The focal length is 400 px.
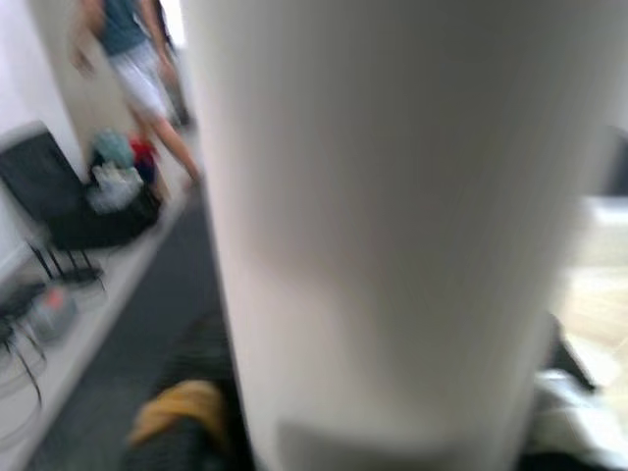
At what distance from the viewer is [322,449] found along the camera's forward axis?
0.222 ft

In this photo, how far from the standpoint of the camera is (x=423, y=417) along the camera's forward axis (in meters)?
0.062

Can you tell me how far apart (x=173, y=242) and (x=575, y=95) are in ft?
1.508

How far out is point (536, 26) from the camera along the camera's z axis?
0.135ft

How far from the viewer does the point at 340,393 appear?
0.062 m

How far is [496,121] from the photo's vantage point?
0.044 m

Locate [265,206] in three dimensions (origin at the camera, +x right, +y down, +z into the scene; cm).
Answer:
(-0.6, -0.4, 5.5)

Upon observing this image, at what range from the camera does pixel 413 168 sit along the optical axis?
4.6 cm

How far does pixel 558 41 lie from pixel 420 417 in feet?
0.177

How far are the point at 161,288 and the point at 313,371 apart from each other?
1.166 feet

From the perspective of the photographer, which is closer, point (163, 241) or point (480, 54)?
point (480, 54)

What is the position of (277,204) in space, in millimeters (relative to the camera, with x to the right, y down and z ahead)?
(-5, -4, 53)

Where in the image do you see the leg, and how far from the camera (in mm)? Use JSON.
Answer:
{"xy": [393, 226], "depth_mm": 49}

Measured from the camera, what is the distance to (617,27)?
4.3 cm

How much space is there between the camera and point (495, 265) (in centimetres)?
5.1

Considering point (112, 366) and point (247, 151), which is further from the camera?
point (112, 366)

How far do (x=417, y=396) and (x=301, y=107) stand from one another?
0.045 m
